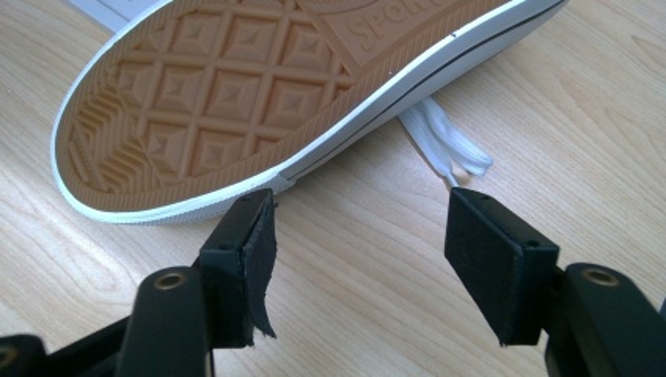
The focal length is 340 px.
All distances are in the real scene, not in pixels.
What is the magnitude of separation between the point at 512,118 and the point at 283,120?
14.3 cm

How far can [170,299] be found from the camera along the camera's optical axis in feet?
0.199

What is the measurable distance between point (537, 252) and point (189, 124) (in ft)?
0.397

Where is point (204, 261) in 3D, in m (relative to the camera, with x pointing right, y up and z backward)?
(-0.026, -0.015, -0.069)

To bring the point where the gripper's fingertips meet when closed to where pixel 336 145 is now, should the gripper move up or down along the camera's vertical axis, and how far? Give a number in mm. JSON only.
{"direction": "up", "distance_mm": 23}

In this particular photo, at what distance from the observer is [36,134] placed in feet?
0.586

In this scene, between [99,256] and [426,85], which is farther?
[99,256]

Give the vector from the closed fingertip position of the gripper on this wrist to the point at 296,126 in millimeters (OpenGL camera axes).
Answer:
(-22, 29, -12)

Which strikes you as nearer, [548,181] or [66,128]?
[66,128]

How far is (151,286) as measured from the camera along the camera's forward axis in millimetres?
64

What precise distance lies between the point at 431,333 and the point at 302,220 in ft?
0.281

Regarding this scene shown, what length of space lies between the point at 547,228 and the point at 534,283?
0.136 meters

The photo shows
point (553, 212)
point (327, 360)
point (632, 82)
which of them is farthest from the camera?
point (632, 82)

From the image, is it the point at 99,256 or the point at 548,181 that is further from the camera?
the point at 548,181

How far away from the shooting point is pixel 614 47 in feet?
0.693

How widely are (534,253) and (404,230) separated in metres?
0.111

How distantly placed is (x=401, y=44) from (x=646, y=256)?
180mm

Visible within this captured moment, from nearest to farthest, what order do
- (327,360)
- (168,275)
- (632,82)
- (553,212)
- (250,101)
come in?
(168,275) < (250,101) < (327,360) < (553,212) < (632,82)

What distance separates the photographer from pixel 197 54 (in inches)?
5.31

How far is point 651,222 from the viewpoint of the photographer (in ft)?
0.618

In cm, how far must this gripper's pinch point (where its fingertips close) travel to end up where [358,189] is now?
7.1

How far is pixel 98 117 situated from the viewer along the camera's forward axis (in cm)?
14.3

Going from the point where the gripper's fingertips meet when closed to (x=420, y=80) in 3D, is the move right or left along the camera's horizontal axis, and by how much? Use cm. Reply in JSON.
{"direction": "right", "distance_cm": 2.5}

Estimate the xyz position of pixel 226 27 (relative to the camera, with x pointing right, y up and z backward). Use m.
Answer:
(-0.042, 0.064, -0.135)

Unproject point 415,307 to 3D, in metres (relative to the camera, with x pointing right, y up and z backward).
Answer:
(0.042, -0.060, -0.171)

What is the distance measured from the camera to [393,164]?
187 millimetres

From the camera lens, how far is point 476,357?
16.8 cm
